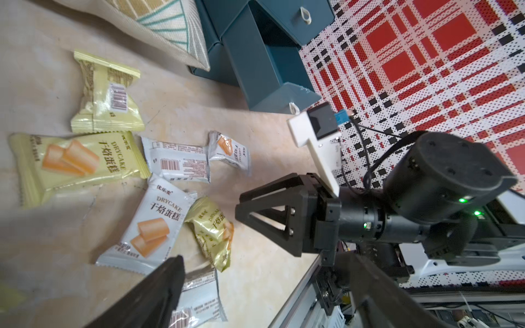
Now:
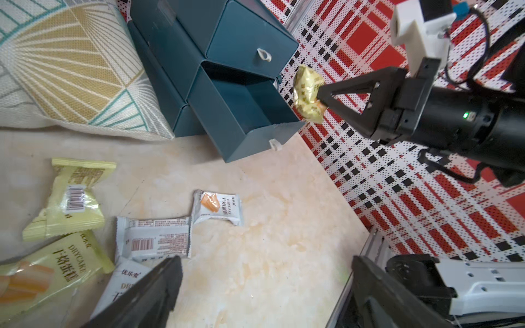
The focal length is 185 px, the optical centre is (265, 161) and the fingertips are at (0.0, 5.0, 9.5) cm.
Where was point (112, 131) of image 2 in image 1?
[155, 38]
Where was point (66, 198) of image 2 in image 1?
[110, 96]
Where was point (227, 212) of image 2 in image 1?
[238, 159]
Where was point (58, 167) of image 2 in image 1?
[86, 62]
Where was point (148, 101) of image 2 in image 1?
[195, 20]
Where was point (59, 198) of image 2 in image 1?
[103, 94]
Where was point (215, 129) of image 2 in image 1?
[246, 73]
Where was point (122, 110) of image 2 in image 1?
[172, 18]
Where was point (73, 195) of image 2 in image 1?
[116, 94]
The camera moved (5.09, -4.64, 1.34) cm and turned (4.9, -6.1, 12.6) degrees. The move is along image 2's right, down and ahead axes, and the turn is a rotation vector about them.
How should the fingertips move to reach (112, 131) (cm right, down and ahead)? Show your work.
Match in image 1: (155, 38)
Lens distortion: small
Without the rotation = (155, 38) rotated by (-4.9, 6.1, -12.6) degrees = (165, 88)
Shift in x = 165 − 112 = 53 px
Pixels from centre = 165 − 265 = -100 px
Depth = (focal length × move right − pixels from centre × move ahead) ÷ shift = (185 × 5.09 − (-100) × 1.34) ÷ 53 = (941.65 − (-134)) ÷ 53 = 1075.65 ÷ 53 = 20.3 cm
Right of the camera = (x − centre x) × depth ÷ focal length = (112 − 265) × 20.3 ÷ 185 = -16.8 cm
Down from the camera = (y − centre y) × depth ÷ focal length = (131 − 161) × 20.3 ÷ 185 = -3.3 cm
From the fingertips = (right, down, depth) − fingertips = (-16.8, -3.3, 20.3) − (0.0, 5.0, 9.5) = (-16.8, -8.3, 10.8) cm
Between the fingers? no
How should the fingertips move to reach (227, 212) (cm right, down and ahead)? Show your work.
Match in image 1: (238, 159)
Lens distortion: small, but non-square pixels can throw off triangulation
Estimated depth ≈ 29.2 cm
Right of the camera ≈ -5.9 cm
Down from the camera ≈ 7.5 cm
From the fingertips = (right, down, depth) − fingertips = (-5.9, 7.5, 29.2) − (0.0, 5.0, 9.5) = (-5.9, 2.5, 19.7) cm
Between the fingers? no
